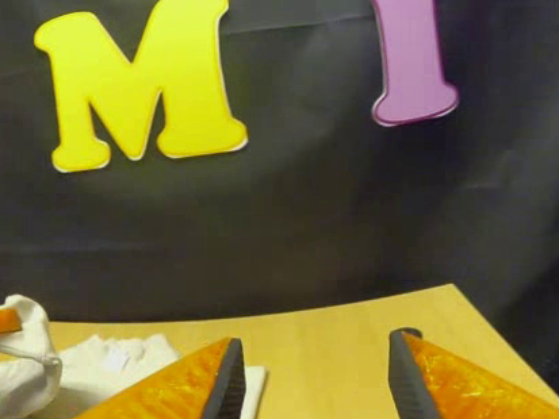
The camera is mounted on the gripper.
depth to pixel column 236, row 331 (mm): 761
depth to pixel column 451, row 41 (mm): 666
depth to pixel column 129, row 95 (mm): 682
depth to pixel column 440, row 302 (mm): 756
depth to pixel column 117, row 229 (mm): 756
